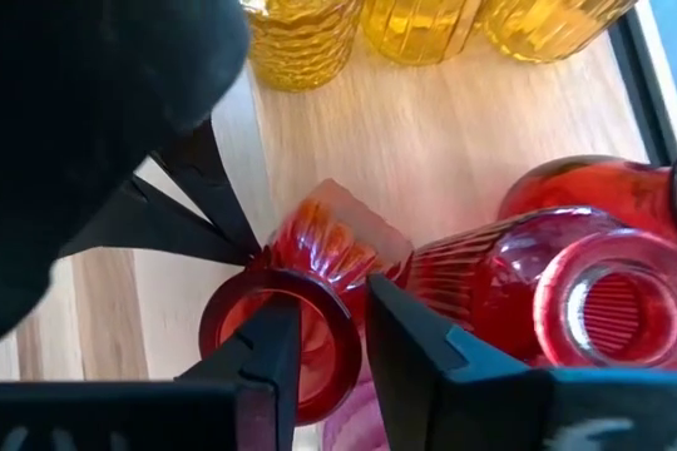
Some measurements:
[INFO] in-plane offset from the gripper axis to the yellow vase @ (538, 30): right 10.5cm, up 7.5cm
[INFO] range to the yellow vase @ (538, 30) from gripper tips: 17.3cm
